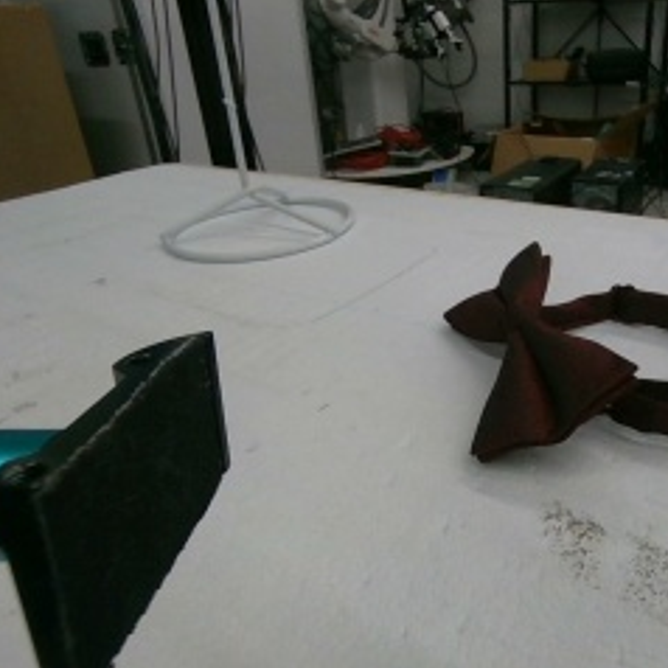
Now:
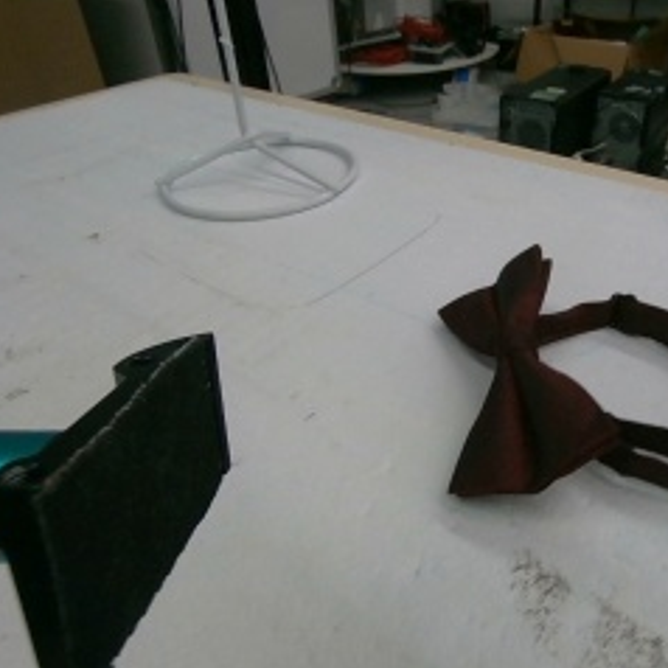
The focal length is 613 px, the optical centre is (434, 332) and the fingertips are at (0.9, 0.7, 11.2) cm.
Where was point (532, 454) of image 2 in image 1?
[552, 408]
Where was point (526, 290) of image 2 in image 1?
[529, 278]
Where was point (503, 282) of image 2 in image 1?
[506, 277]
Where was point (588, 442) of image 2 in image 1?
[606, 382]
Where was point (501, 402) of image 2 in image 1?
[516, 367]
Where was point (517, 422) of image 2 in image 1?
[534, 381]
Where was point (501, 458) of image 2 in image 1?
[521, 413]
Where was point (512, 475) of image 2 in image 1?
[534, 427]
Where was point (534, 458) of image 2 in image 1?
[554, 411]
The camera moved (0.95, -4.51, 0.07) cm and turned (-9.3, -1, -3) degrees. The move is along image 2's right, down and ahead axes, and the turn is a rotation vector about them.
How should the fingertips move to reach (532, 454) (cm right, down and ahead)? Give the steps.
Same point in image 1: (552, 408)
Lens distortion: small
Without the rotation = (552, 408) rotated by (9.3, 1, 3) degrees = (561, 315)
Disparity in y = 315 - 454 = -139 px
Pixels from centre = 315 - 332 = -17 px
Depth = (focal length × move down - pixels from centre × move ahead) / disparity = (613 × (-4.51) - (-17) × 0.07) / (-139) = (-2764.63 - (-1.19)) / (-139) = -2763.44 / (-139) = 19.9 cm
Right of the camera = (x - centre x) × depth / focal length = (532 - 434) × 19.9 / 613 = 3.2 cm
Down from the camera = (y - centre y) × depth / focal length = (454 - 332) × 19.9 / 613 = 4.0 cm
Offset = (right, down, depth) - fingertips = (3.2, 4.0, 19.9) - (0.9, 0.7, 11.2) = (2.3, 3.3, 8.7) cm
Between the fingers? no
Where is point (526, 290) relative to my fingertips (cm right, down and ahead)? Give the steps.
Same point in image 1: (529, 278)
Lens distortion: small
Without the rotation = (529, 278) rotated by (9.3, 1, 3) degrees = (548, 181)
Disparity in y = 181 - 290 = -109 px
Pixels from centre = 181 - 332 = -151 px
Depth = (focal length × move down - pixels from centre × move ahead) / disparity = (613 × (-4.51) - (-151) × 0.07) / (-109) = (-2764.63 - (-10.57)) / (-109) = -2754.06 / (-109) = 25.3 cm
Right of the camera = (x - centre x) × depth / focal length = (526 - 434) × 25.3 / 613 = 3.8 cm
Down from the camera = (y - centre y) × depth / focal length = (290 - 332) × 25.3 / 613 = -1.7 cm
Offset = (right, down, depth) - fingertips = (3.8, -1.7, 25.3) - (0.9, 0.7, 11.2) = (2.9, -2.4, 14.1) cm
Between the fingers? no
